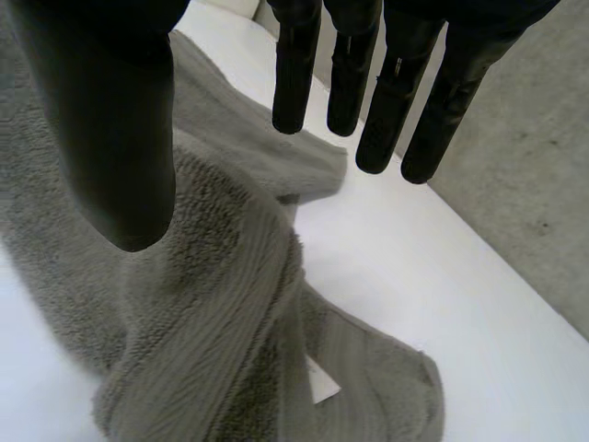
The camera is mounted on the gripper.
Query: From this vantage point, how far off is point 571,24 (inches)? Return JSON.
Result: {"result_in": 18.9}
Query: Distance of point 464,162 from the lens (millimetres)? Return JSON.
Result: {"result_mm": 593}
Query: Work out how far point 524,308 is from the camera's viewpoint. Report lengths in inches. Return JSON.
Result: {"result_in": 18.8}
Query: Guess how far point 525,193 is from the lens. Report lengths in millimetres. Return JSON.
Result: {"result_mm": 537}
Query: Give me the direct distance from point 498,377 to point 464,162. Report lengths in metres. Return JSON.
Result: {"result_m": 0.359}
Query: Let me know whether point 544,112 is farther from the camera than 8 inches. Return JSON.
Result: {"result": true}
